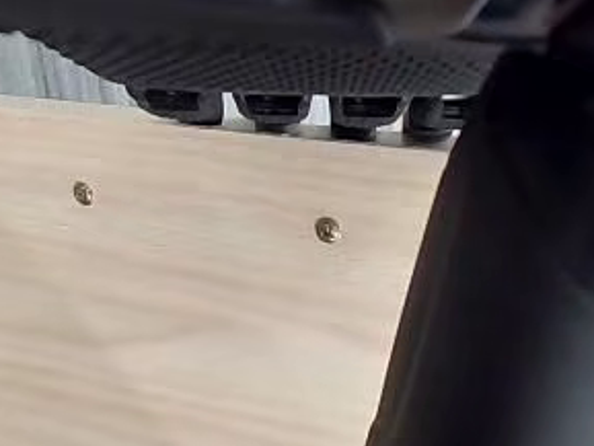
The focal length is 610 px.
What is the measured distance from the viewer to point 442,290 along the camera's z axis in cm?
5.7

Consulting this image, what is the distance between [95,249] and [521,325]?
189 mm

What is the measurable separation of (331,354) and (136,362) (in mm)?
80

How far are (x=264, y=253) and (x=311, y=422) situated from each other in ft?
0.22

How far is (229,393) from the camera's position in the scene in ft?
0.74

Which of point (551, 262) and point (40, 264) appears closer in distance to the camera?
point (551, 262)

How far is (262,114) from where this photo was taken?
165 mm

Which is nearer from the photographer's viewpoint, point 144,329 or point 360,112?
point 360,112

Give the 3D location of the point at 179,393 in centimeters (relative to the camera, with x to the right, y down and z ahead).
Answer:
(-4.5, 6.5, 23.3)

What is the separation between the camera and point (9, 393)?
0.876 ft

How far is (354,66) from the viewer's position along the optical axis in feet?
0.21

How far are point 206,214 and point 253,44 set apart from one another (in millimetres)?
138

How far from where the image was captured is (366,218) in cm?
17.5

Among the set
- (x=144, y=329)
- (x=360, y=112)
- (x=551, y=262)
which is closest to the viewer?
(x=551, y=262)

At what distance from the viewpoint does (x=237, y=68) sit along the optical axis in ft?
0.22

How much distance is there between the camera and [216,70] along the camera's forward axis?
0.229 ft

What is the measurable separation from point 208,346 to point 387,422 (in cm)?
16.0

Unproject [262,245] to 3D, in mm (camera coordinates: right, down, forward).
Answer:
(-11, 7, 193)

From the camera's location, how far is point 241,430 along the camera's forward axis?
230 millimetres

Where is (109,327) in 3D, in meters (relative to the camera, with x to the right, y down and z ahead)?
(-0.070, 0.039, 0.230)

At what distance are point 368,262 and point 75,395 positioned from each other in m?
0.15

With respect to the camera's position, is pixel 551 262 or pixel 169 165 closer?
pixel 551 262

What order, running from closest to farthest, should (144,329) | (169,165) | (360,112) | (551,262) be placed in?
(551,262)
(360,112)
(169,165)
(144,329)
